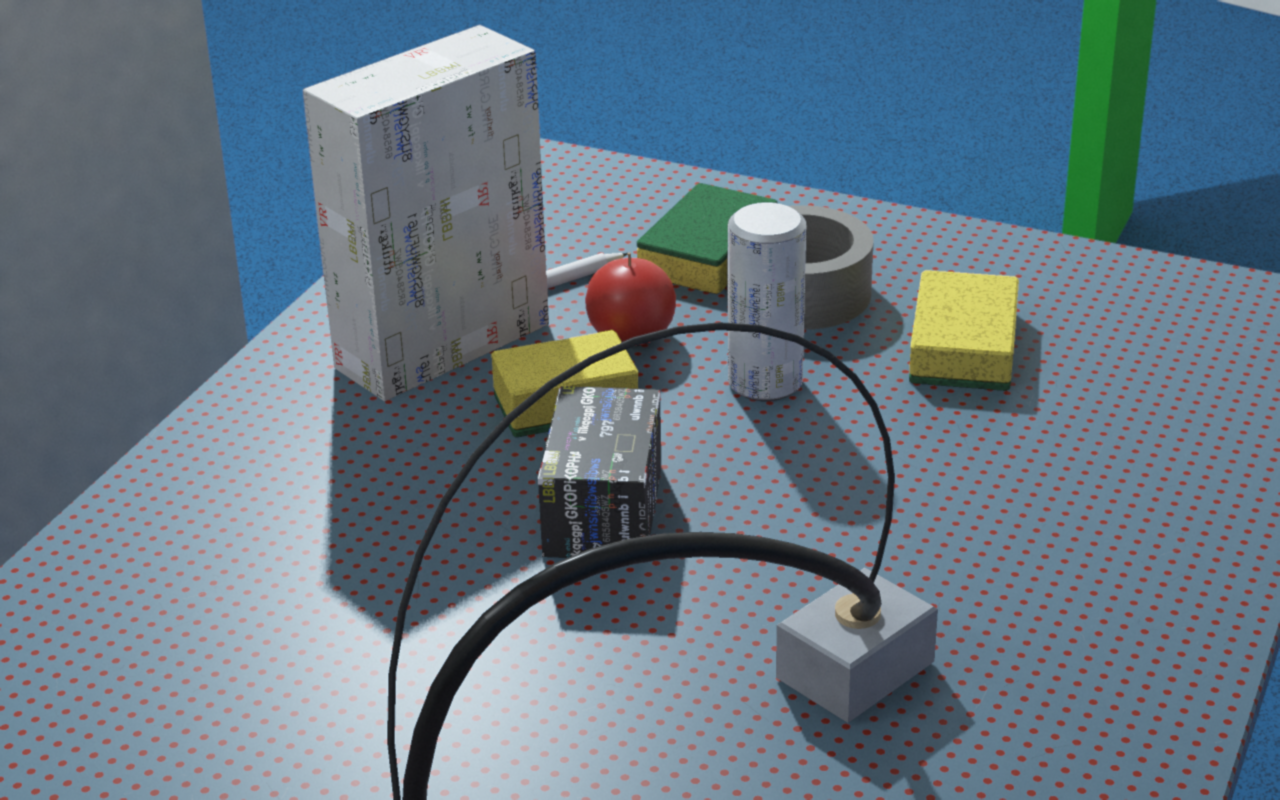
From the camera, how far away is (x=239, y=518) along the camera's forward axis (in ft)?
4.799

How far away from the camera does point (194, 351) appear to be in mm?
2125

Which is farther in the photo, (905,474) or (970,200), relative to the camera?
(970,200)

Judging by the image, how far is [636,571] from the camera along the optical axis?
1.406 metres

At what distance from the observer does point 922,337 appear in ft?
5.165

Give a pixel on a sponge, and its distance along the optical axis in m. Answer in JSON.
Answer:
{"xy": [549, 362], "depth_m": 1.546}

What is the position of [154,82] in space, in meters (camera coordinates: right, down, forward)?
(-0.431, -0.282, 1.973)

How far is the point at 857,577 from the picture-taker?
3.866 feet

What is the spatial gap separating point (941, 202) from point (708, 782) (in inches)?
84.13

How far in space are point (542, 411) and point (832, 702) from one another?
0.347 meters

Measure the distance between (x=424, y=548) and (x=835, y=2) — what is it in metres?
2.986

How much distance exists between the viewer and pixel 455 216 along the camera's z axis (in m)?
1.551

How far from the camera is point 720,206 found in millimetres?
1747

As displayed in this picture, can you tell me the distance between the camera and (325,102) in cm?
147.8

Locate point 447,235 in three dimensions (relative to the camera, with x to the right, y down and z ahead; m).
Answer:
(-0.134, -0.115, 1.553)

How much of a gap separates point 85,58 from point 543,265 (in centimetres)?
50.2

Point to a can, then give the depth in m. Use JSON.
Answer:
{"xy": [766, 299], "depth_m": 1.517}

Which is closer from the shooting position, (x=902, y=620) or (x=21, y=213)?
(x=902, y=620)

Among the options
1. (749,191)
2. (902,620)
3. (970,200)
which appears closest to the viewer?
(902,620)
